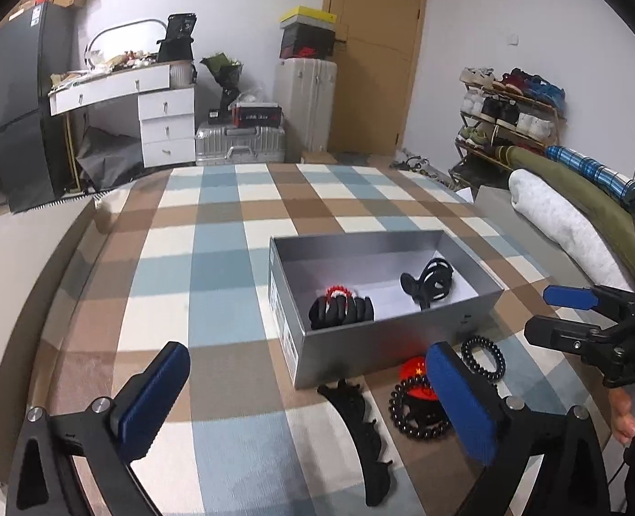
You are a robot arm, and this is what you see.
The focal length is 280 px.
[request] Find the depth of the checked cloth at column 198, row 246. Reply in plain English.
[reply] Around 29.6 cm.
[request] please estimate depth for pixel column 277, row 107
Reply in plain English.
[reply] It's roughly 127.1 cm from the lens.
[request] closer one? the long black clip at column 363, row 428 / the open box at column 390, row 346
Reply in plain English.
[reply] The long black clip is nearer the lens.
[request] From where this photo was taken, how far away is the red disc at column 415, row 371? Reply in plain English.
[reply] Maybe 19.4 cm.
